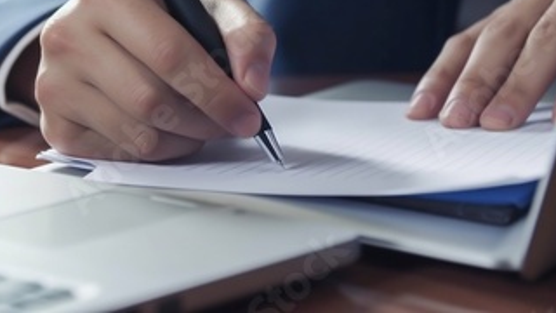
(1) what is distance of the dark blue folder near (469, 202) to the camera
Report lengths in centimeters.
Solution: I'd say 69.8 centimetres.
